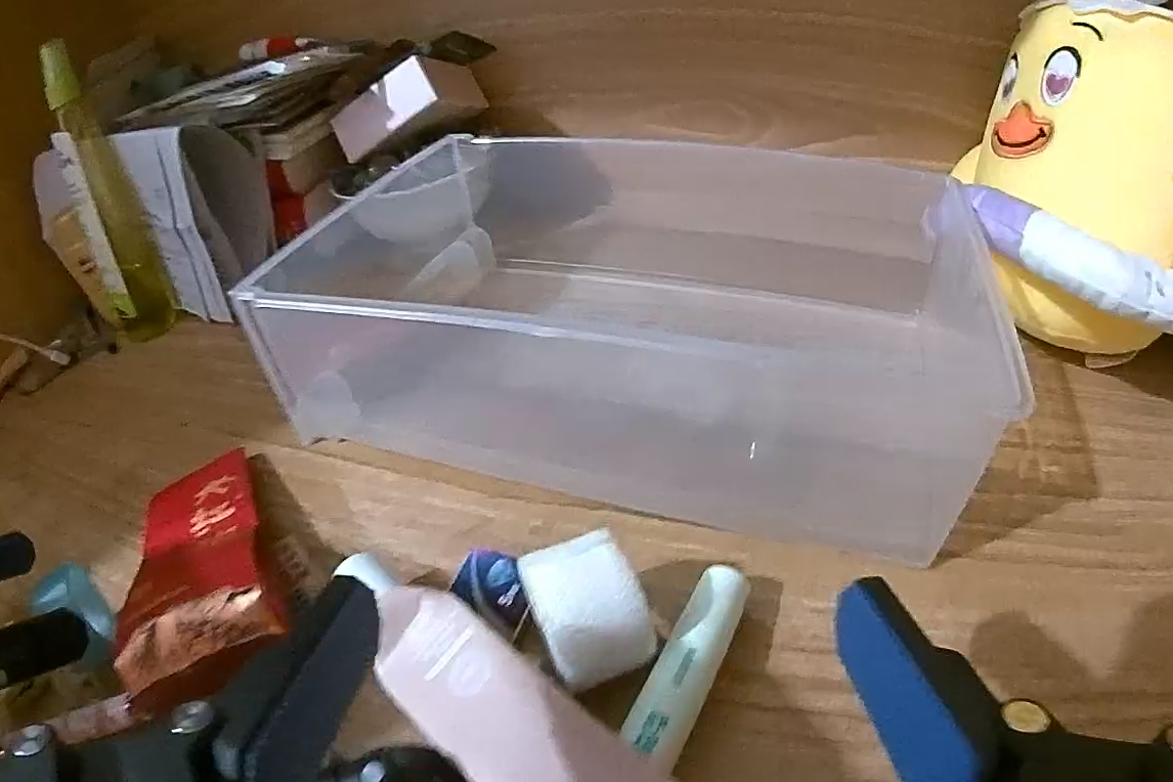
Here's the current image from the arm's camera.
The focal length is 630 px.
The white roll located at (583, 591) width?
2.7 centimetres
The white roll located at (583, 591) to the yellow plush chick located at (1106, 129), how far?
25.7 centimetres
